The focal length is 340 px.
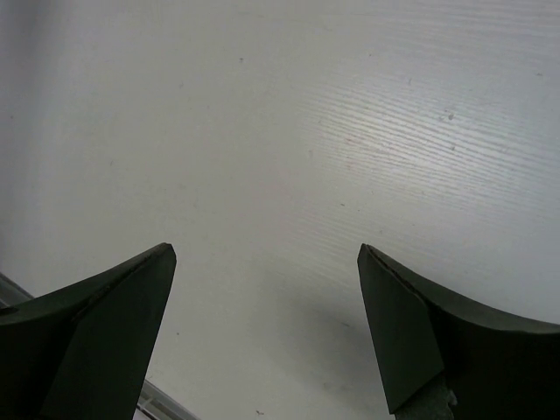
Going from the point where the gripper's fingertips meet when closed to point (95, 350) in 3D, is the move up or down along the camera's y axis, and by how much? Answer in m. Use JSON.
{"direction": "down", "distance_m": 0.018}

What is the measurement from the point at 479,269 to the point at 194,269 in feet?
0.801

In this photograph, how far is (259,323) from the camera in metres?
0.308

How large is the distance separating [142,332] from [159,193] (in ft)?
0.844

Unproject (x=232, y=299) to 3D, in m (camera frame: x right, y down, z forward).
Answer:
(-0.045, 0.079, 0.319)

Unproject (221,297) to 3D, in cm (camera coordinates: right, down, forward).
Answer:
(-5.5, 7.8, 32.3)

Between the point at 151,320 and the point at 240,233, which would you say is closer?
the point at 151,320

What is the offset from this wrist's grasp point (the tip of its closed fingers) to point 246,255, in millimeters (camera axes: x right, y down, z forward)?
(-25, 20, 163)

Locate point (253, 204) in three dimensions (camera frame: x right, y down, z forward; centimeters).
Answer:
(-2.4, -1.0, 30.9)

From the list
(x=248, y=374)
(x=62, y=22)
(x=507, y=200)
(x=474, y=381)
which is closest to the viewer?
(x=474, y=381)

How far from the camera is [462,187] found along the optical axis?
243mm

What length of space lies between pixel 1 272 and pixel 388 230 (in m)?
0.516

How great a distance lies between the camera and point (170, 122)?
0.347m

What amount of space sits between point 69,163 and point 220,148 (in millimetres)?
215

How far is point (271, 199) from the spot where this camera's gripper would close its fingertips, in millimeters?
156

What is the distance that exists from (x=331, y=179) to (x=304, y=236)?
0.173 ft

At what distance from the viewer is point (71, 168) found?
1.335 feet

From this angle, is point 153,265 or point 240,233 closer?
point 153,265

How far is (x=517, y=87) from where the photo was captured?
0.229 meters

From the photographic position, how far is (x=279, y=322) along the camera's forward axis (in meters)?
0.300

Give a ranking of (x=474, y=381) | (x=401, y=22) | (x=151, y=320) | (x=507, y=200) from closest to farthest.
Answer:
(x=474, y=381) < (x=151, y=320) < (x=507, y=200) < (x=401, y=22)

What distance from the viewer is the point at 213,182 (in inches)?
12.84

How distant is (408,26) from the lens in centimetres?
25.6

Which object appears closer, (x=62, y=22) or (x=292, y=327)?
(x=292, y=327)

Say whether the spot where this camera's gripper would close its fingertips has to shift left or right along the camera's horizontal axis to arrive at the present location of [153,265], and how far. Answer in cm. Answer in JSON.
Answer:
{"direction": "left", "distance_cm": 4.0}

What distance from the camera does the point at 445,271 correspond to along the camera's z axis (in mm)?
248

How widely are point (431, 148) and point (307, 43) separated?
13.6 cm
